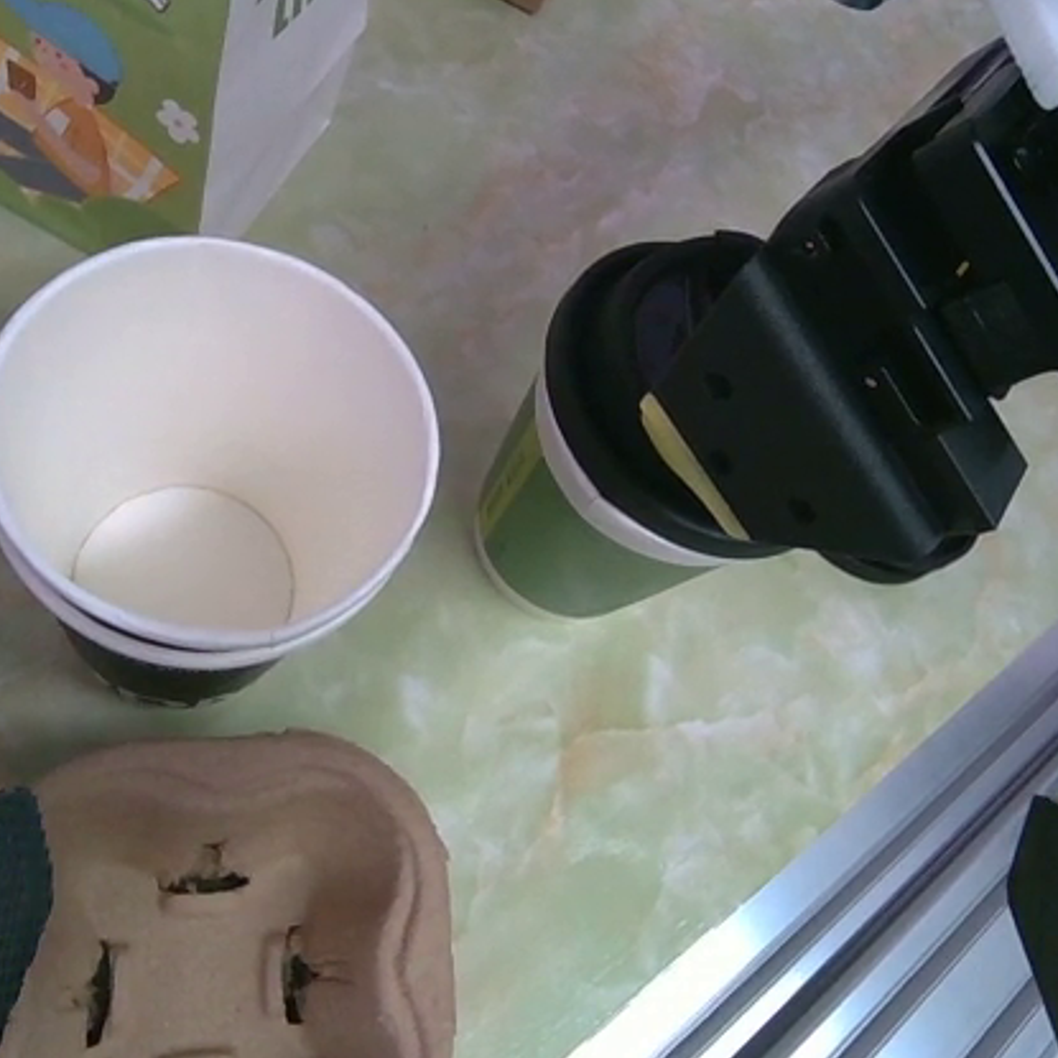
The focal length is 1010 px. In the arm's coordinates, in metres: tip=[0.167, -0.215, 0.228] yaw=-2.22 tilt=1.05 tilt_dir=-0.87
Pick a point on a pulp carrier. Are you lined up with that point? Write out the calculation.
Pulp carrier: at (238, 901)
Spot straight below the gripper: (261, 918)
Error right in the image ≈ -0.007 m
Error up in the image ≈ 0.004 m
Image right, in the arm's axes = (cos(yaw), sin(yaw)) = (cos(-2.22), sin(-2.22)) = (-0.605, -0.797)
Image up, in the arm's axes = (-sin(yaw), cos(yaw)) = (0.797, -0.605)
Move = error right × image right + error up × image up = -0.007 × (-0.605, -0.797) + 0.004 × (0.797, -0.605) = (0.007, 0.003) m
Target = tip + move = (0.167, -0.215) + (0.007, 0.003) = (0.174, -0.212) m
Length of the move = √(0.007² + 0.003²) = 0.008 m
Lined up (within 0.02 m)? 0.008 < 0.02, so yes
